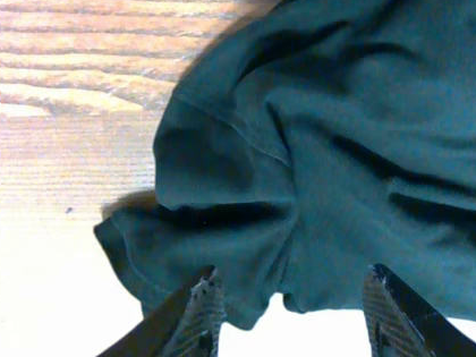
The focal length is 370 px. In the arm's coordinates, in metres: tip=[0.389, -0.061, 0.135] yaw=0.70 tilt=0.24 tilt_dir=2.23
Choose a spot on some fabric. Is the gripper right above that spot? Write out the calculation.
Fabric: at (406, 130)
Where the gripper would land: (290, 171)
Offset right in the picture: about 0.066 m
Offset up in the picture: about 0.022 m
Picture right, in the arm's axes = (cos(yaw), sin(yaw)) = (cos(0.70), sin(0.70)) = (0.765, 0.644)
Picture up, in the arm's axes = (-sin(yaw), cos(yaw)) = (-0.644, 0.765)
Move = offset right * picture right + offset up * picture up = 0.066 * (0.765, 0.644) + 0.022 * (-0.644, 0.765) = (0.036, 0.059) m
Goal = tip + move = (0.389, -0.061) + (0.036, 0.059) = (0.425, -0.002) m
Length of the move = sqrt(0.036^2 + 0.059^2) = 0.069 m
Lined up (within 0.02 m)? 0.069 >= 0.02, so no
